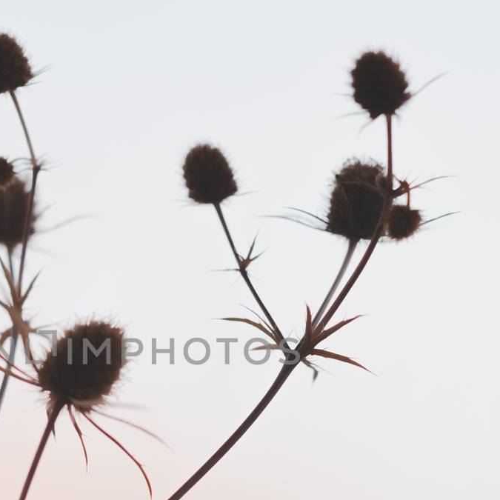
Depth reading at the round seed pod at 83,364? roughly 188 mm
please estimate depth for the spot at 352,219 roughly 212 mm
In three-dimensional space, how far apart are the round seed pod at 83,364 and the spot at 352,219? roughly 61 mm
